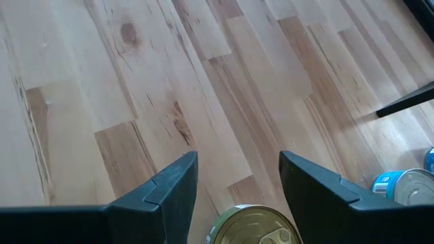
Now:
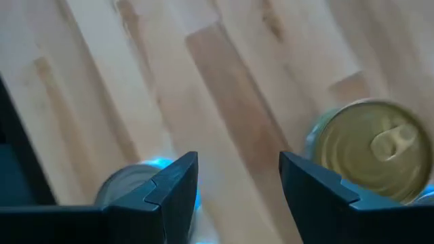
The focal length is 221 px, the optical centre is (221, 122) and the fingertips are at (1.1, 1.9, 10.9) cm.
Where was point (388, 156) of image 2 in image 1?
out of view
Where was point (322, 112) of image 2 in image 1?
[220, 212]
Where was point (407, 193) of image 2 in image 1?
out of view
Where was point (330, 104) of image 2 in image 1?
[228, 204]
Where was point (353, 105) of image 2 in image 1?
[245, 208]
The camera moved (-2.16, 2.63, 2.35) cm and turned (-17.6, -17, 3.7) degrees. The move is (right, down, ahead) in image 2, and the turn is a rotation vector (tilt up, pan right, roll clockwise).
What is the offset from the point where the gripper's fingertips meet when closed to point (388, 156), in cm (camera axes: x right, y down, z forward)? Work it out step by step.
Match in image 1: out of view, so can't triangulate
Depth by eye ≈ 16.4 cm
Right of the camera = (x - centre x) * depth / focal length = (388 - 221) * 16.4 / 221 = 12.4 cm
Down from the camera = (y - centre y) * depth / focal length = (156 - 122) * 16.4 / 221 = 2.5 cm
From the fingertips = (right, down, depth) - fingertips = (12.4, 2.5, 16.4) - (1.1, 1.9, 10.9) = (11.3, 0.6, 5.5) cm
Would closing now pinch that exact spot? no
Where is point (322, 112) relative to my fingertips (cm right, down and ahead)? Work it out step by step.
Match in image 1: (220, 212)
Lens distortion: small
Without the rotation = (220, 212) rotated by (17.6, 17, -3.7) degrees = (289, 139)
Disparity in x = 289 - 322 = -33 px
Pixels from centre = 289 - 221 = 68 px
Depth = (focal length * move right - pixels from centre * move ahead) / disparity = (221 * (-2.16) - 68 * 2.35) / (-33) = (-477.36 - 159.8) / (-33) = -637.16 / (-33) = 19.3 cm
Right of the camera = (x - centre x) * depth / focal length = (322 - 221) * 19.3 / 221 = 8.8 cm
Down from the camera = (y - centre y) * depth / focal length = (112 - 122) * 19.3 / 221 = -0.9 cm
From the fingertips = (right, down, depth) - fingertips = (8.8, -0.9, 19.3) - (1.1, 1.9, 10.9) = (7.7, -2.8, 8.4) cm
Would closing now pinch that exact spot? no
